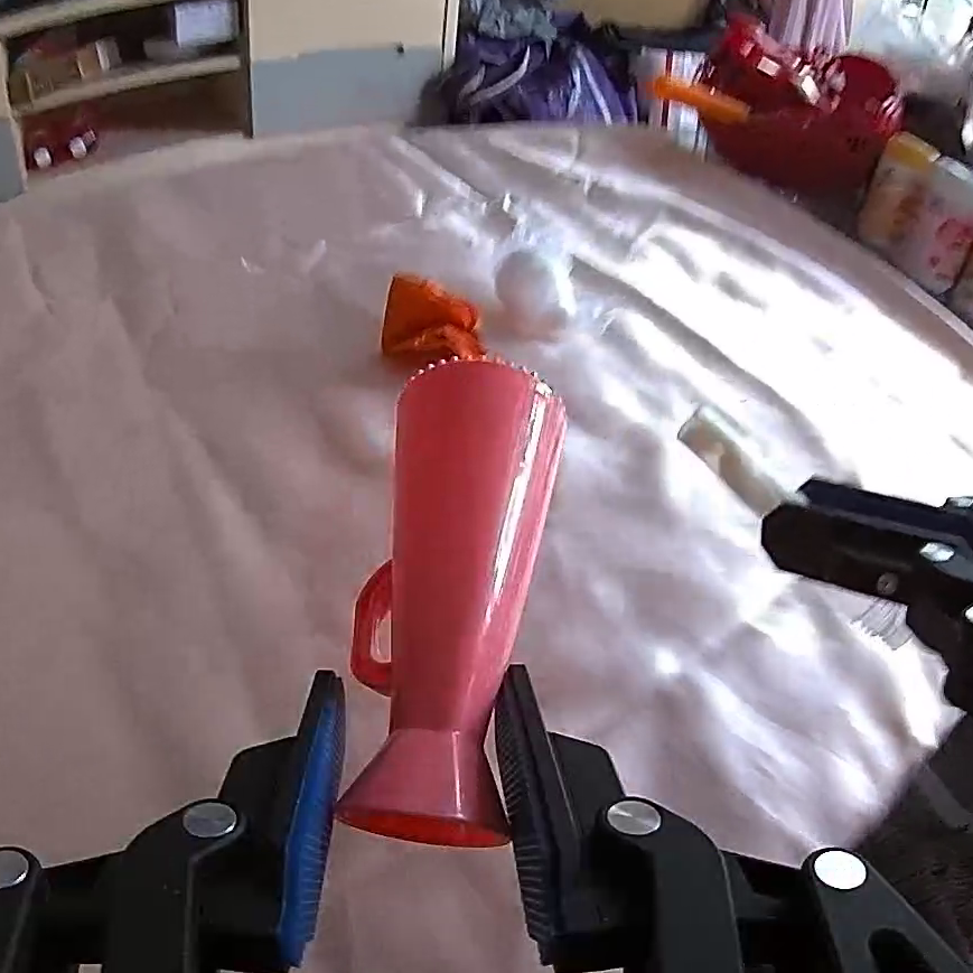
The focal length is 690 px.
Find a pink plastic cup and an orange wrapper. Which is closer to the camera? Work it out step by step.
Pink plastic cup: pixel (471, 569), depth ≈ 11.0 cm
Orange wrapper: pixel (427, 319), depth ≈ 27.5 cm
Depths: 11.0 < 27.5
Closer to the camera: pink plastic cup
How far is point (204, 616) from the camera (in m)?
0.201
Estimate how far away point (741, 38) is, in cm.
47.1
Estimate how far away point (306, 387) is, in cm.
27.3
